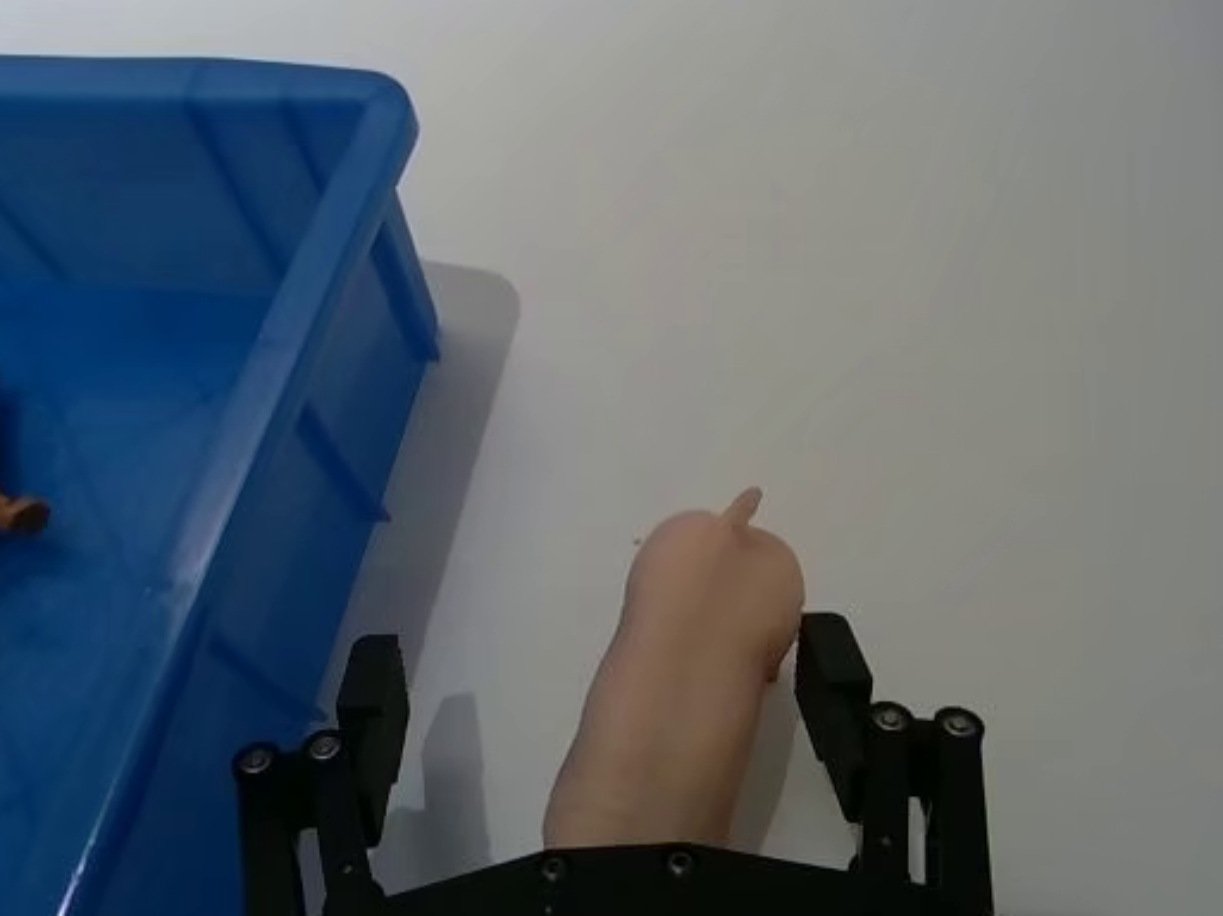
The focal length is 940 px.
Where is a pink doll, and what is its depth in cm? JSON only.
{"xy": [687, 652], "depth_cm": 14.8}
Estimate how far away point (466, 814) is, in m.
0.19
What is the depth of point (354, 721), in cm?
15.5
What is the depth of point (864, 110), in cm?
28.0
